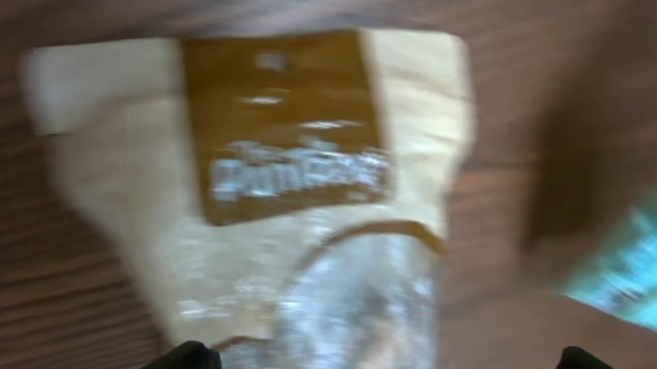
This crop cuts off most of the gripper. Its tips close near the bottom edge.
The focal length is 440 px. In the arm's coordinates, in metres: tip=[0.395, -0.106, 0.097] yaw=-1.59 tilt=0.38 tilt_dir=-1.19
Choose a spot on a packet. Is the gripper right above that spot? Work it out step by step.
Packet: pixel (254, 154)
Spot straight below the gripper: (307, 244)
Offset right in the image: about -0.016 m
Offset up in the image: about 0.034 m
Image right, in the arm's axes = (cos(yaw), sin(yaw)) = (cos(-1.59), sin(-1.59)) = (-0.019, -1.000)
Image up, in the arm's axes = (-sin(yaw), cos(yaw)) = (1.000, -0.019)
Move = offset right * image right + offset up * image up = -0.016 * (-0.019, -1.000) + 0.034 * (1.000, -0.019) = (0.034, 0.015) m
Target = tip + move = (0.395, -0.106) + (0.034, 0.015) = (0.429, -0.091) m
Length of the move = sqrt(0.034^2 + 0.015^2) = 0.037 m
Lined up (within 0.02 m)? 0.037 >= 0.02, so no
